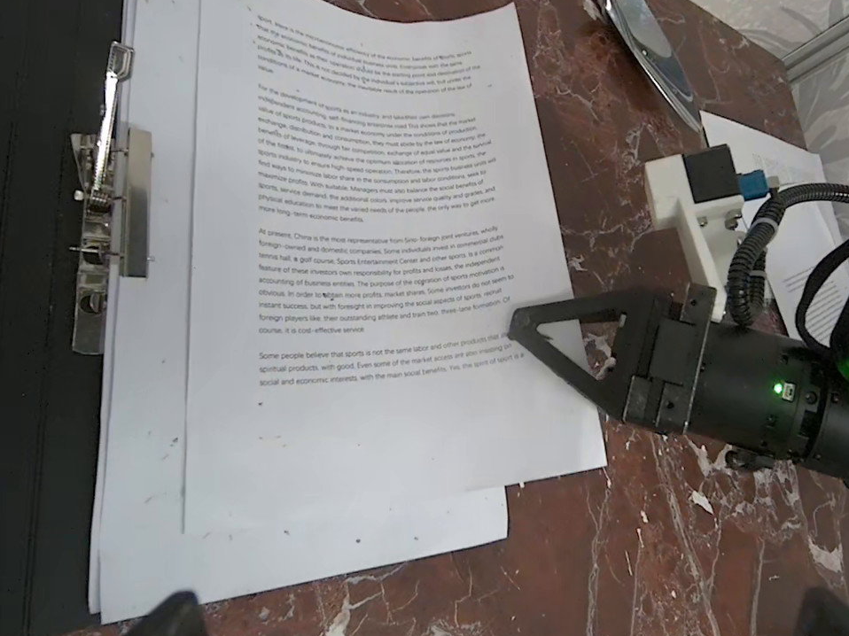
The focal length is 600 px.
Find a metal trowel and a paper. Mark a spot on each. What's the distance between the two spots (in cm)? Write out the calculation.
Metal trowel: at (624, 7), depth ≈ 61.2 cm
Paper: at (376, 210), depth ≈ 37.4 cm
Offset across the image ≈ 30.2 cm
Depth offset = 61.2 - 37.4 = 23.8 cm
Total distance = √(offset across the image² + depth offset²) = √(30.2² + 23.8²) = 38.5 cm
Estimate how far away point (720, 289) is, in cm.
29.8
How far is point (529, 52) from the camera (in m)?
0.524
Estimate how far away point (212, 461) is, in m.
0.278
